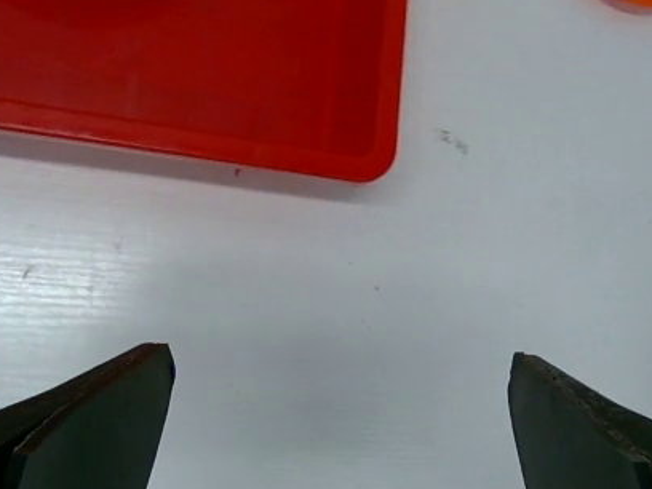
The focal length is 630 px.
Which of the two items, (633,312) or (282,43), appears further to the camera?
(633,312)

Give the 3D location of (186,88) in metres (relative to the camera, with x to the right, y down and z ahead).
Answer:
(-0.082, -0.091, 0.383)

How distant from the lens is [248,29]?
39.6 cm

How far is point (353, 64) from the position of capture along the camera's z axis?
37.6 cm

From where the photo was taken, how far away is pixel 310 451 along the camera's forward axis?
1.266ft

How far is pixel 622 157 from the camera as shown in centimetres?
46.8

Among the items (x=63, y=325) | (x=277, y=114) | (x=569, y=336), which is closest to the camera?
(x=63, y=325)

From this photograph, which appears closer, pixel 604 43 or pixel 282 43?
pixel 282 43

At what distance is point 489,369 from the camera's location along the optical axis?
1.391 ft

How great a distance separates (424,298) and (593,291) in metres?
0.14

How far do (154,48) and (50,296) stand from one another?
154 millimetres

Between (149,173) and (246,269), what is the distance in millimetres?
79

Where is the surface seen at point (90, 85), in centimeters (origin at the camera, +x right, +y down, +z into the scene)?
(-13.3, -8.9, 36.9)

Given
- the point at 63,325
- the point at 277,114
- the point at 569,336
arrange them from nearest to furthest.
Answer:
the point at 63,325 → the point at 277,114 → the point at 569,336

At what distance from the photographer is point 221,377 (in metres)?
0.38

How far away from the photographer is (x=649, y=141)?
476 mm

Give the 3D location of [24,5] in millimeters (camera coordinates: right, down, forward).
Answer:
(-165, -131, 363)

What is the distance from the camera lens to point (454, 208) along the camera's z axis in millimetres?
426

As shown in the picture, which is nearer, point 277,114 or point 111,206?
point 111,206

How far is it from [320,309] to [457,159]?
14.1cm

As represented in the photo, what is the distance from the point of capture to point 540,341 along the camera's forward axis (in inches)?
17.19

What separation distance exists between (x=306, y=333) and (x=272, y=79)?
15.8 centimetres

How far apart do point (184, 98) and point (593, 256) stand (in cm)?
30.5
